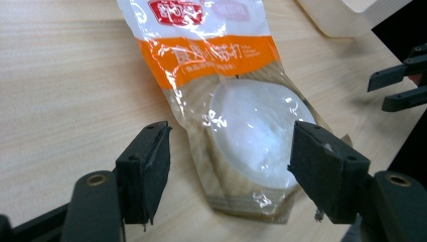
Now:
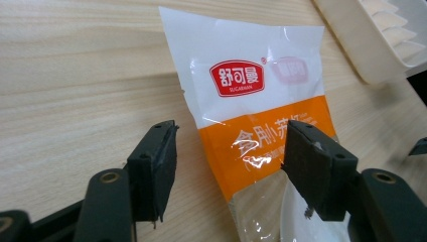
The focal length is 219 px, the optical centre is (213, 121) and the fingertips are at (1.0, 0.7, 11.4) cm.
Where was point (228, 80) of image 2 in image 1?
[166, 12]
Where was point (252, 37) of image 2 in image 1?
out of view
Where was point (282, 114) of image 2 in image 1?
[222, 42]
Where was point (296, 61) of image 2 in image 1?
[235, 3]
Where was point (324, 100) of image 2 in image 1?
[271, 40]
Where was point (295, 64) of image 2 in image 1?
[234, 5]
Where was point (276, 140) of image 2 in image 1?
[215, 59]
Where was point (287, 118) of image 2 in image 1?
[227, 46]
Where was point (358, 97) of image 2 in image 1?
[318, 47]
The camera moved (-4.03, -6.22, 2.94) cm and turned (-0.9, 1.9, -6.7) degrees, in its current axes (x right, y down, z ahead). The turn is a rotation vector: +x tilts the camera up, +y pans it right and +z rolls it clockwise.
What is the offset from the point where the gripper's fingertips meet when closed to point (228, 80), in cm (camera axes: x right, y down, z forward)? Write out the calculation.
Same point in image 1: (166, 12)
Lens distortion: small
Without the rotation = (166, 12) rotated by (0.9, -1.9, 6.7) degrees = (171, 2)
Disparity in y = 2 - 80 = -78 px
Pixels from centre = 2 - 121 = -119 px
Depth = (focal length * move down - pixels from centre * move ahead) / disparity = (219 * (-6.22) - (-119) * 2.94) / (-78) = (-1362.18 - (-349.86)) / (-78) = -1012.32 / (-78) = 13.0 cm
Right of the camera = (x - centre x) * depth / focal length = (228 - 213) * 13.0 / 219 = 0.9 cm
Down from the camera = (y - centre y) * depth / focal length = (80 - 121) * 13.0 / 219 = -2.4 cm
From the fingertips = (right, down, depth) - fingertips = (0.9, -2.4, 13.0) - (1.0, 0.7, 11.4) = (-0.1, -3.1, 1.6) cm
Between the fingers? no
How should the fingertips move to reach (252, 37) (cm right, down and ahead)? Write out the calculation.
Same point in image 1: out of view, so can't triangulate
Depth: about 14.3 cm
Right of the camera = (x - centre x) * depth / focal length = (252 - 213) * 14.3 / 219 = 2.5 cm
Down from the camera = (y - centre y) * depth / focal length = (37 - 121) * 14.3 / 219 = -5.5 cm
From the fingertips = (right, down, depth) - fingertips = (2.5, -5.5, 14.3) - (1.0, 0.7, 11.4) = (1.5, -6.2, 2.9) cm
Between the fingers? no
